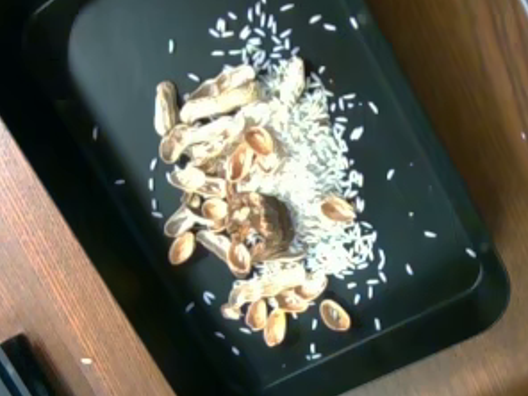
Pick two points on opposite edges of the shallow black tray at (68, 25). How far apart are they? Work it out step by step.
Physical span ≈ 19.0 cm
Edges: (75, 233), (392, 62)
Span in pixels = √((392 − 75)² + (233 − 62)²) = 360 px
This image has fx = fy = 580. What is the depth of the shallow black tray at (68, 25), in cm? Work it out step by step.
Depth = focal length × physical span / span in pixels = 580 × 19.0 / 360 = 30.6 cm
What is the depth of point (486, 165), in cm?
30.0
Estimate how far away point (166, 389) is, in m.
0.367
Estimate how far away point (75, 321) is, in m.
0.365
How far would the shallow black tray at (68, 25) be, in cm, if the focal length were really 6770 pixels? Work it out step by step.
Depth = focal length × physical span / span in pixels = 6770 × 19.0 / 360 = 357.3 cm
